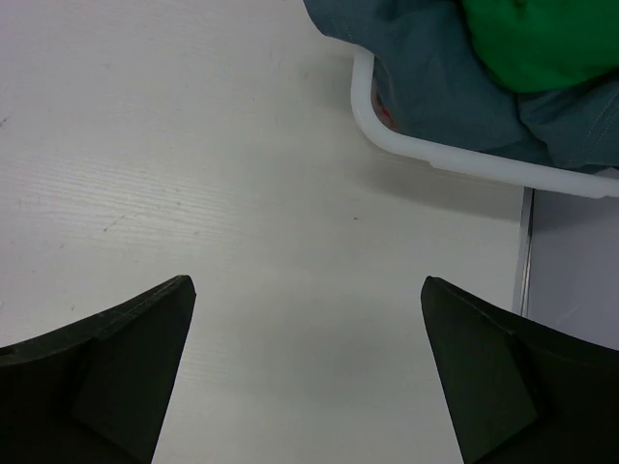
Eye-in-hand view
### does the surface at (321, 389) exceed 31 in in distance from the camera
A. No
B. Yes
A

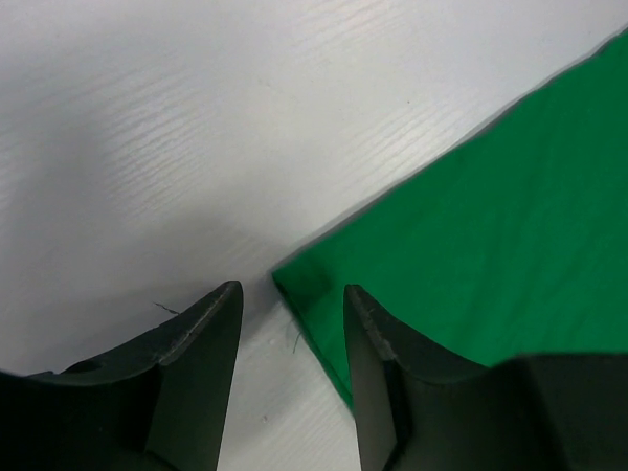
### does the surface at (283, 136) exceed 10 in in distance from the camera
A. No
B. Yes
A

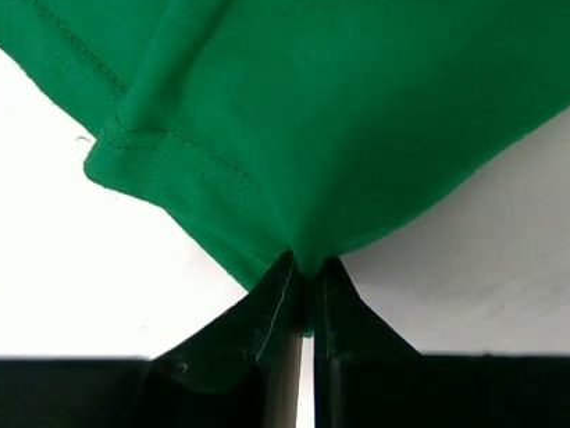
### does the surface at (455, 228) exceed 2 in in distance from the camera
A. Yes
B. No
A

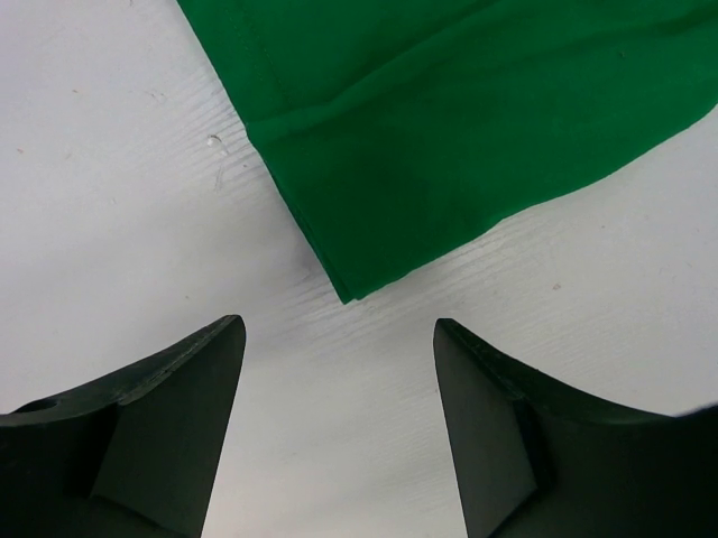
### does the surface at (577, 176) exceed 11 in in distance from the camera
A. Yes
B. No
B

